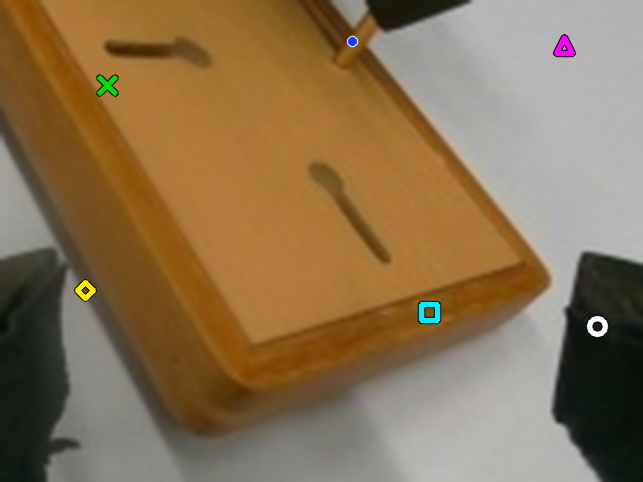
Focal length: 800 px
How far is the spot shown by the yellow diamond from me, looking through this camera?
0.176 m from the camera.
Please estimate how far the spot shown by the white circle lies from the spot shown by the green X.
The distance is about 0.127 m.
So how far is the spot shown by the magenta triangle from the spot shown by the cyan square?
The distance is about 0.220 m.
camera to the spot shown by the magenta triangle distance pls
Its depth is about 0.366 m.
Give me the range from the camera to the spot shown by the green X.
It's 0.182 m away.
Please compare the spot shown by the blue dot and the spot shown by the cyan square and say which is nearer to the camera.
The spot shown by the cyan square is closer to the camera.
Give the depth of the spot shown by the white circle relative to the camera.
It's 0.097 m away.
